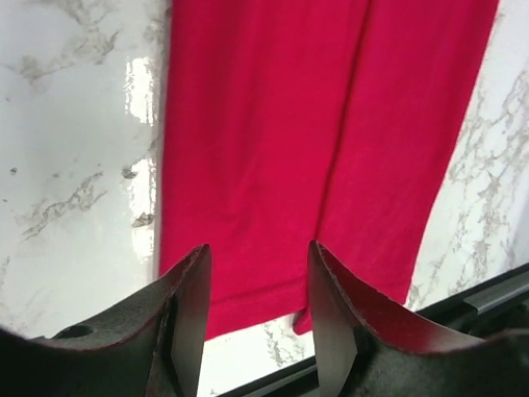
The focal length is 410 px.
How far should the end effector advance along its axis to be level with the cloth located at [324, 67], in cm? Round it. Approximately 11 centimetres.
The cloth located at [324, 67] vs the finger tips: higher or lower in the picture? Higher.
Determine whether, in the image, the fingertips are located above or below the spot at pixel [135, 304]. Above.
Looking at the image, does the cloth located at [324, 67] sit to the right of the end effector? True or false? True.
